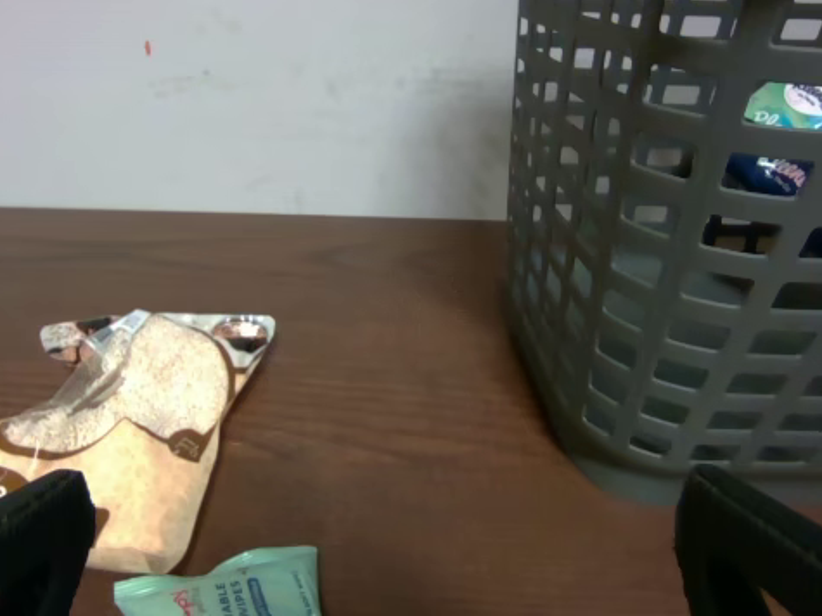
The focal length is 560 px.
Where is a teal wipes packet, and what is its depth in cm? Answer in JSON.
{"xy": [262, 583], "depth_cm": 22.6}
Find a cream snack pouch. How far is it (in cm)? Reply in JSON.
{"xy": [123, 426], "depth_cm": 31.0}
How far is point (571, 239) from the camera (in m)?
0.277
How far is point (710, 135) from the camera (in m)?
0.181
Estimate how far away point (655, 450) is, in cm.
28.2
